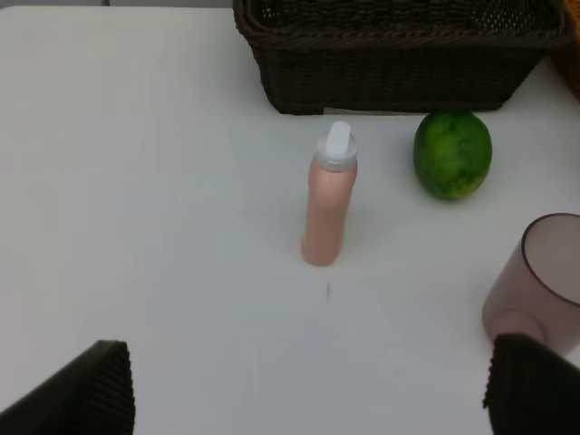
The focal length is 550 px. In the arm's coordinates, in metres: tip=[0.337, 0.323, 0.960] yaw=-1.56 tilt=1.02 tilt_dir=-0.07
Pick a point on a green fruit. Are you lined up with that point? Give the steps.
Green fruit: pixel (452, 154)
Going straight down, the gripper lands: below the picture
Error right in the picture ~ 0.152 m
Error up in the picture ~ 0.248 m
Picture right, in the arm's axes = (cos(yaw), sin(yaw)) = (cos(-1.56), sin(-1.56)) = (0.011, -1.000)
Picture up, in the arm's axes = (-sin(yaw), cos(yaw)) = (1.000, 0.011)
Move = error right * picture right + error up * picture up = 0.152 * (0.011, -1.000) + 0.248 * (1.000, 0.011) = (0.250, -0.149) m
New position = tip + move = (0.337, 0.323) + (0.250, -0.149) = (0.587, 0.174) m
Distance to move = sqrt(0.250**2 + (-0.149)**2) = 0.291 m
Lined up (within 0.02 m)? 0.291 >= 0.02, so no
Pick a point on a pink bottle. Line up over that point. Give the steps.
Pink bottle: pixel (328, 200)
Going straight down, the gripper lands: below the picture
Error right in the picture ~ 0.043 m
Error up in the picture ~ 0.175 m
Picture right, in the arm's axes = (cos(yaw), sin(yaw)) = (cos(-1.56), sin(-1.56)) = (0.011, -1.000)
Picture up, in the arm's axes = (-sin(yaw), cos(yaw)) = (1.000, 0.011)
Move = error right * picture right + error up * picture up = 0.043 * (0.011, -1.000) + 0.175 * (1.000, 0.011) = (0.175, -0.041) m
New position = tip + move = (0.337, 0.323) + (0.175, -0.041) = (0.512, 0.282) m
Distance to move = sqrt(0.175**2 + (-0.041)**2) = 0.180 m
Lined up before moving (within 0.02 m)? 0.180 >= 0.02, so no
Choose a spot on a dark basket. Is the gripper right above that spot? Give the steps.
Dark basket: pixel (399, 63)
Going straight down, the gripper lands: below the picture
Error right in the picture ~ 0.116 m
Error up in the picture ~ 0.339 m
Picture right, in the arm's axes = (cos(yaw), sin(yaw)) = (cos(-1.56), sin(-1.56)) = (0.011, -1.000)
Picture up, in the arm's axes = (-sin(yaw), cos(yaw)) = (1.000, 0.011)
Move = error right * picture right + error up * picture up = 0.116 * (0.011, -1.000) + 0.339 * (1.000, 0.011) = (0.340, -0.112) m
New position = tip + move = (0.337, 0.323) + (0.340, -0.112) = (0.677, 0.211) m
Distance to move = sqrt(0.340**2 + (-0.112)**2) = 0.358 m
Lined up (within 0.02 m)? 0.358 >= 0.02, so no
